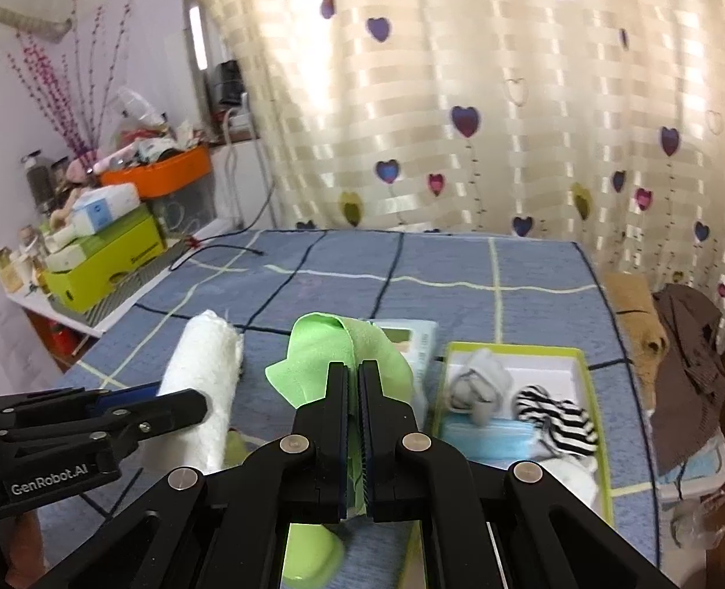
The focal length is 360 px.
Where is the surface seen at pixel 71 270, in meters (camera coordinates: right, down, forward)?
(-0.560, -0.039, 0.520)

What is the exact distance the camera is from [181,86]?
2.374 ft

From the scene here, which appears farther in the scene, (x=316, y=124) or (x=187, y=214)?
(x=187, y=214)

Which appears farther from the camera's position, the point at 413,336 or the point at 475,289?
the point at 475,289

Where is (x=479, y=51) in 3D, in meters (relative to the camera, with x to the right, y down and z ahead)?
(0.211, -0.421, 0.496)

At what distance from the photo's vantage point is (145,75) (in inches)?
27.77

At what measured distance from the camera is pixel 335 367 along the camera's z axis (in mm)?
118

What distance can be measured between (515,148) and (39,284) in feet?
3.88

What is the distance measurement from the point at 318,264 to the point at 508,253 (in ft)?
1.08

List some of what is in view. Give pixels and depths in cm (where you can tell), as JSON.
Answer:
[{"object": "lime box", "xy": [105, 265], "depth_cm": 59.8}, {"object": "green cloth", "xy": [332, 355]}, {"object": "green-rimmed box", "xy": [589, 402]}, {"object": "striped sock", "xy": [558, 419], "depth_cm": 25.6}, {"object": "wipes pack", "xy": [407, 344]}]

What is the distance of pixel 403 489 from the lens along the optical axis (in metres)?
0.07

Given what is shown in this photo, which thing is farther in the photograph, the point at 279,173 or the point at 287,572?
the point at 279,173

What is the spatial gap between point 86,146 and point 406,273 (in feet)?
3.26

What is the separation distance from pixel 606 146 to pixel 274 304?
0.65 meters

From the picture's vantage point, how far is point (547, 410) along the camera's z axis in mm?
267

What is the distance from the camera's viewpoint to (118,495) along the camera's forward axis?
0.863ft

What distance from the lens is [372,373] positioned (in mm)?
116

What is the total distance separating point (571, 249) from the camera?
21.68 inches
